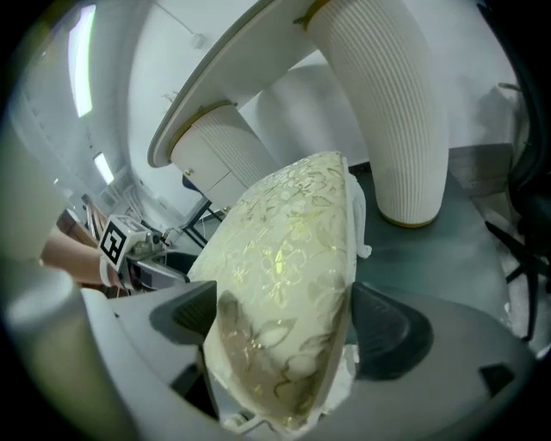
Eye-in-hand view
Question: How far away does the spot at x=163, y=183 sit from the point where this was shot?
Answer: About 1915 millimeters.

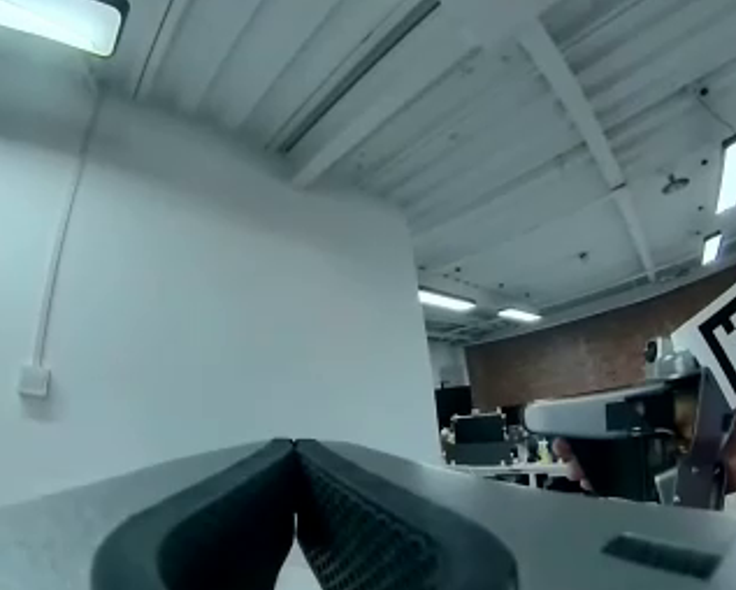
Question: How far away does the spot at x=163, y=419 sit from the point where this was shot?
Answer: About 1030 millimeters.

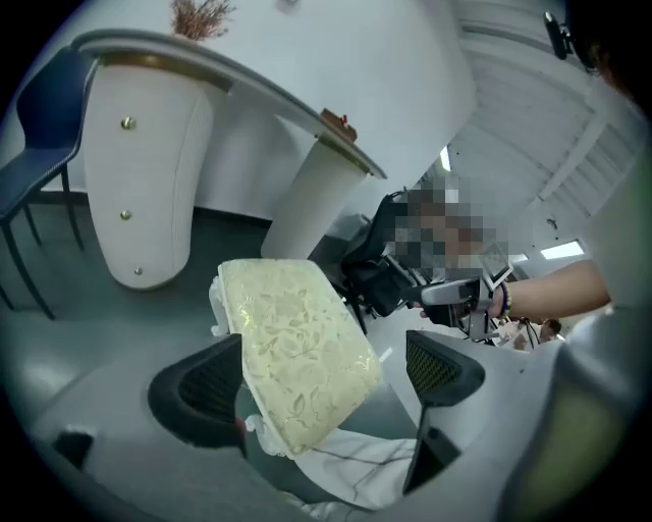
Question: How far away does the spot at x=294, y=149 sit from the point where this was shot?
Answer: About 818 millimeters.

